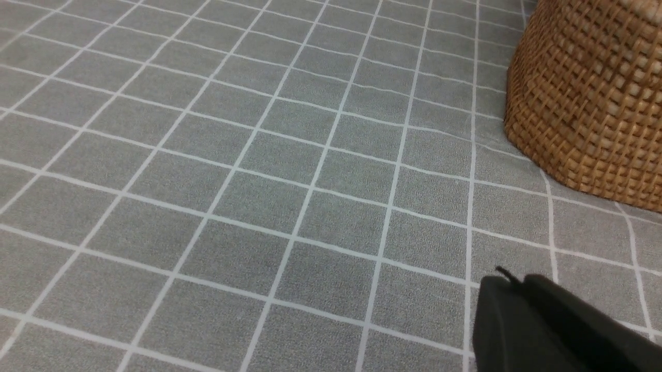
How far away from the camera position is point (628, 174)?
0.281 m

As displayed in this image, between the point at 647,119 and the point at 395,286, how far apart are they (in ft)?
0.549

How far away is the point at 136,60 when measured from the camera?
33.4cm

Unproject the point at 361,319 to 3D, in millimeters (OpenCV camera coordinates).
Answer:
(12, 59, 215)

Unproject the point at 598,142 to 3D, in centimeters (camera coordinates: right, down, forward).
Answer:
(15.4, -2.9, 27.5)

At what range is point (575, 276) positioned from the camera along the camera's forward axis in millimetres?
251

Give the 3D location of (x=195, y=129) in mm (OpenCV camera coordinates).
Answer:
(-86, -39, 292)

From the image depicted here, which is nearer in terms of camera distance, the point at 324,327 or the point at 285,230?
the point at 324,327

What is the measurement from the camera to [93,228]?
9.04 inches

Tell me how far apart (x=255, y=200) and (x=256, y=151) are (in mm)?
40

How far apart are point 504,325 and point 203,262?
16.6 cm

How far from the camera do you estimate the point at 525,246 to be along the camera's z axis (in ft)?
0.857

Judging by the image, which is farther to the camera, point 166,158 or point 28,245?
point 166,158

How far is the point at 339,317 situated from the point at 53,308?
0.122m

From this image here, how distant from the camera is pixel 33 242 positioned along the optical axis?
219 millimetres

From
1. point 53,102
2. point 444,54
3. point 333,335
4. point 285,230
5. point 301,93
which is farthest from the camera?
point 444,54

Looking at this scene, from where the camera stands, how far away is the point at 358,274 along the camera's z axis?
0.763ft

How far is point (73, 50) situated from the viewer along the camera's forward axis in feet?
1.082

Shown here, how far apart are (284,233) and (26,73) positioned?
0.209 metres

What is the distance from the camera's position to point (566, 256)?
0.853 ft

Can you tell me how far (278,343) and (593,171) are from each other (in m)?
0.215

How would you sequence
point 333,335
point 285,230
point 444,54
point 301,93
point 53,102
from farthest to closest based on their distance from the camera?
point 444,54, point 301,93, point 53,102, point 285,230, point 333,335

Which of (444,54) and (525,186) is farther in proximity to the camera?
(444,54)
